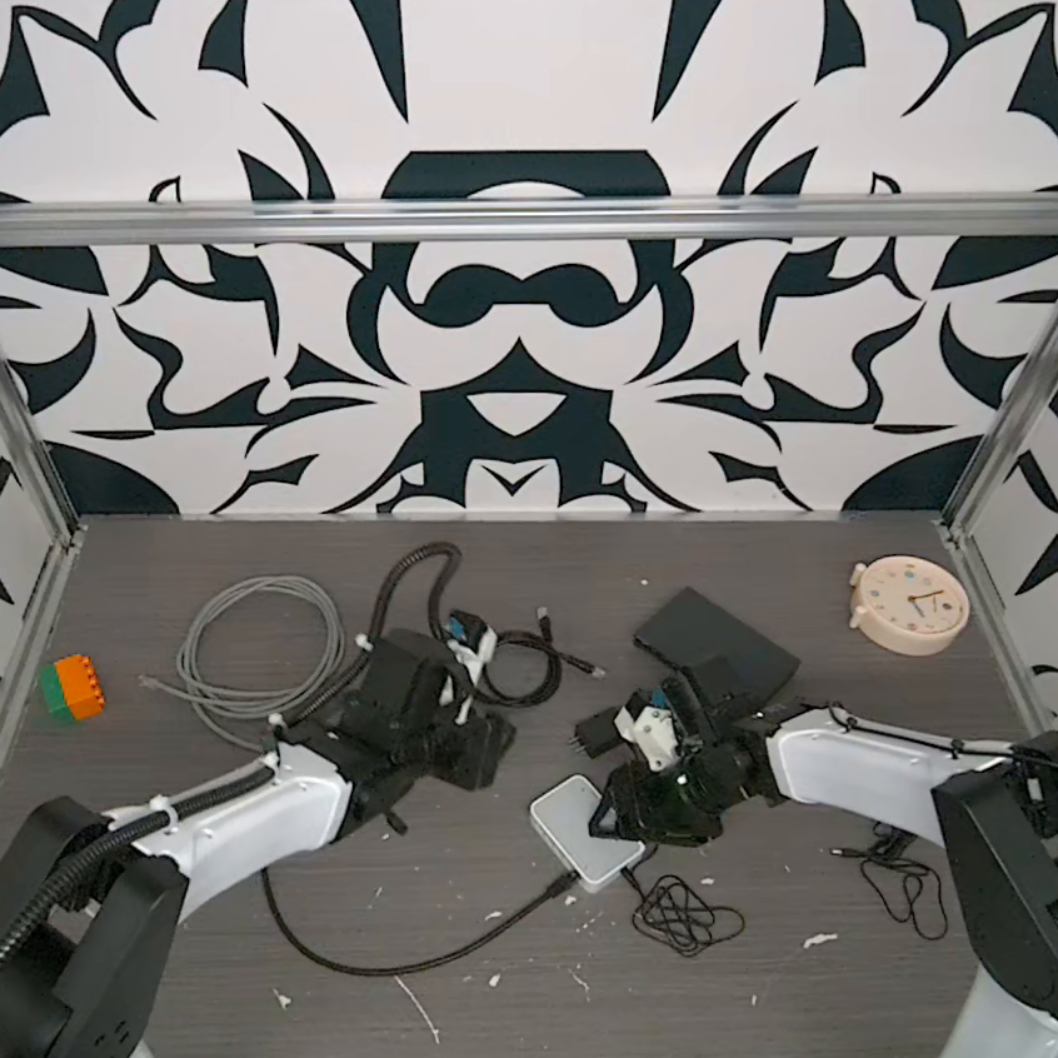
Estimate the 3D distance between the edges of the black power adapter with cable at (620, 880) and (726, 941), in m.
0.11
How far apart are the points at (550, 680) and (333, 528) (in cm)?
40.9
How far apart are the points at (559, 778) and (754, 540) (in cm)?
47.5
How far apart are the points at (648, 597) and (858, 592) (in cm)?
24.8
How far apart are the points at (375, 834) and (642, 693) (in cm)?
30.2
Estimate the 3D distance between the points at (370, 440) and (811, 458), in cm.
56.7
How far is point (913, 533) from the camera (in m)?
1.27
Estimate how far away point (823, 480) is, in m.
1.26
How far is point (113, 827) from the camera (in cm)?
50.0
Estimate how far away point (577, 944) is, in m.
0.89
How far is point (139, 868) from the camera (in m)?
0.47
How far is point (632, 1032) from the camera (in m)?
0.84
